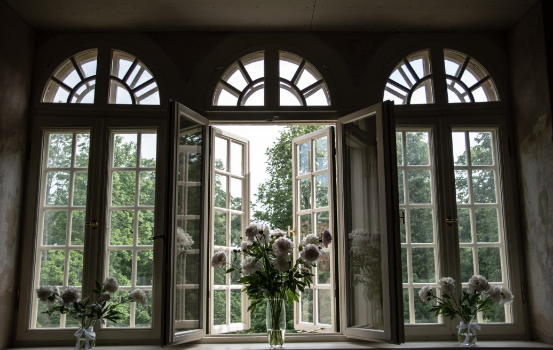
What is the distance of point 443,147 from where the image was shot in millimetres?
3973

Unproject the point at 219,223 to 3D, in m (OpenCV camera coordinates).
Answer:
(-0.53, 0.45, 4.30)

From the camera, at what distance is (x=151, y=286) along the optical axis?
3779mm

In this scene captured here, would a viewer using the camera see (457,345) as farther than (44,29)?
No

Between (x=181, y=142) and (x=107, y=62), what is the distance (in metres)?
1.14

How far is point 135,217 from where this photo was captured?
12.7 feet

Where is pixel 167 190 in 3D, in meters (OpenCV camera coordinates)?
(-0.79, 0.11, 3.35)

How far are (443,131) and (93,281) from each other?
3.18 meters

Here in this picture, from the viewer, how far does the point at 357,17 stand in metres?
3.97

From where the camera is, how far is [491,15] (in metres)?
3.95

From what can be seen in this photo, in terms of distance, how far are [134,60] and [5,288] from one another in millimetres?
2145

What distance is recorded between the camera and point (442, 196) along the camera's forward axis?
390 cm

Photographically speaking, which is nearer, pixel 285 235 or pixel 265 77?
pixel 285 235

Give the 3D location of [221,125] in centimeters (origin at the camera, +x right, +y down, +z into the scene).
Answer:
(-49, -45, 416)

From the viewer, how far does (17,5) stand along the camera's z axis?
3703 mm

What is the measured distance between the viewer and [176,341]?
3.30 meters

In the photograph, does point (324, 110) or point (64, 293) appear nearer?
point (64, 293)

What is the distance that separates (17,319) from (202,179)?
180cm

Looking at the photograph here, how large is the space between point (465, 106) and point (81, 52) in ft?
11.2

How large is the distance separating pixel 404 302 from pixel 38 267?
9.85ft

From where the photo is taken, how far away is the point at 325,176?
14.6 ft
